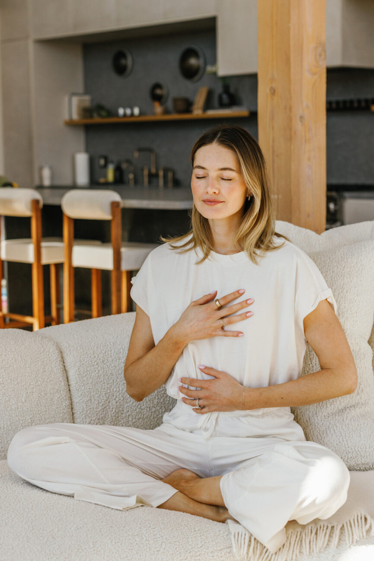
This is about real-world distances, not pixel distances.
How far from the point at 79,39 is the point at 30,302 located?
2634 mm

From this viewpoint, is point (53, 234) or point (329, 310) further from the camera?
point (53, 234)

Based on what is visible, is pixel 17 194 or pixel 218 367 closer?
pixel 218 367

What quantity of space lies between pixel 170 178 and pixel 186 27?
4.07 ft

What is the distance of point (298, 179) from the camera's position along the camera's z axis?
7.63ft

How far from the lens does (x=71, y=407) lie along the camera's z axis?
5.95 feet

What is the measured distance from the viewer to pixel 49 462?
144 centimetres

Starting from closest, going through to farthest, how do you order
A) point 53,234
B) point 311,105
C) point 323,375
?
point 323,375, point 311,105, point 53,234

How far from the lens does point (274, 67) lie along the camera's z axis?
230 centimetres

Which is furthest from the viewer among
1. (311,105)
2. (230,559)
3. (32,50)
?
(32,50)

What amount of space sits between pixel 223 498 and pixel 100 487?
0.86 ft

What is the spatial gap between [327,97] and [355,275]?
3.56m

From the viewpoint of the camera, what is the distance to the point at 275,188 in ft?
7.83

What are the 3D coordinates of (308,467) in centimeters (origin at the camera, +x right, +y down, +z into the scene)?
(24, 36, 130)

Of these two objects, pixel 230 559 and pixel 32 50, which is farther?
pixel 32 50

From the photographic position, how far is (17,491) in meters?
1.43

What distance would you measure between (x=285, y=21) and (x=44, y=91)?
4210 mm

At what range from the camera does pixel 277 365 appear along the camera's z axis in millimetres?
1545

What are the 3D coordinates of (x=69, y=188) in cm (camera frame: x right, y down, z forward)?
(-100, -78, 571)

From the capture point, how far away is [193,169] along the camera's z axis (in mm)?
1608

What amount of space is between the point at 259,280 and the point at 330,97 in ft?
12.5

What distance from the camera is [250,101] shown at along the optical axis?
5387 millimetres

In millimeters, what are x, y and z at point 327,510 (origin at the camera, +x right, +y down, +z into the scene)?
(273, 446, 1298)
